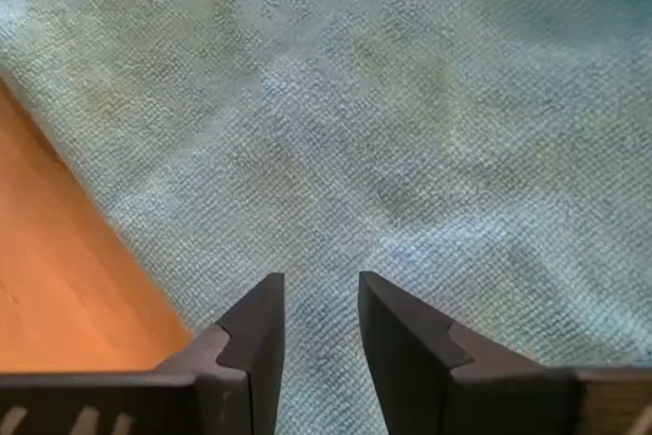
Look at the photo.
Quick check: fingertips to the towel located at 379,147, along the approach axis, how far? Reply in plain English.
3.3 centimeters forward.

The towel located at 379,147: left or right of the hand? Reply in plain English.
The towel located at 379,147? right.

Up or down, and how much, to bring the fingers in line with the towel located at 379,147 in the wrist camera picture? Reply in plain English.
Estimate: 3.3 centimeters up.

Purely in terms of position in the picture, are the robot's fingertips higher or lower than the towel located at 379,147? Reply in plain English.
In the picture, the robot's fingertips appear lower than the towel located at 379,147.

